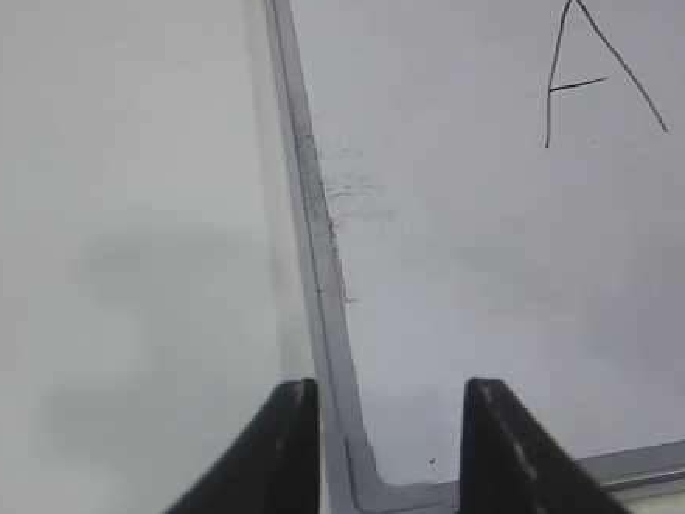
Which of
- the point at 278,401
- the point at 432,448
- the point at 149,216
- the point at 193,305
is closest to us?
the point at 278,401

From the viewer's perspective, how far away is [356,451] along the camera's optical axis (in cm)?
32.1

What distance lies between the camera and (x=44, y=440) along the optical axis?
13.39 inches

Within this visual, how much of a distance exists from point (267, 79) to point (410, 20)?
0.341ft

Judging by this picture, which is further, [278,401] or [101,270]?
[101,270]

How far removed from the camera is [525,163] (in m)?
0.413

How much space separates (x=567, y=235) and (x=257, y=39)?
243mm

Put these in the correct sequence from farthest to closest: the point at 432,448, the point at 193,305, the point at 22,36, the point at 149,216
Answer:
the point at 22,36
the point at 149,216
the point at 193,305
the point at 432,448

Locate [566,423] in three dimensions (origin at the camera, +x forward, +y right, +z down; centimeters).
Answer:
(32.2, 9.5, 7.0)

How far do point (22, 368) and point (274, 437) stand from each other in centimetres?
30.0

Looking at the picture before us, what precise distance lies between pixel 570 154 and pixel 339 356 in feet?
0.574

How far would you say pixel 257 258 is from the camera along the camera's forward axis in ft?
1.279

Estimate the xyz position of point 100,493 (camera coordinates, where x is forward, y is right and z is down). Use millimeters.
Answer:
(324, -99, 97)

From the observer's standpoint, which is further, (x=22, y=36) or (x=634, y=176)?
(x=22, y=36)

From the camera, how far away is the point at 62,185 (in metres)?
0.431

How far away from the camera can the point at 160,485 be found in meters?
0.323

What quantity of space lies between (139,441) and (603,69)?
333 millimetres

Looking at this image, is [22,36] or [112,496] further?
[22,36]

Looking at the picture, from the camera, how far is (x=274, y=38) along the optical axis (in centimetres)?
49.5

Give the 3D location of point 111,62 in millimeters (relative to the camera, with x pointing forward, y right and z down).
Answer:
(493, -147, -124)

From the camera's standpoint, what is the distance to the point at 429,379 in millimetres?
339

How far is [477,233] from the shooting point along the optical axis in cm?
38.6

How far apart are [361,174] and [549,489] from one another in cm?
34.0
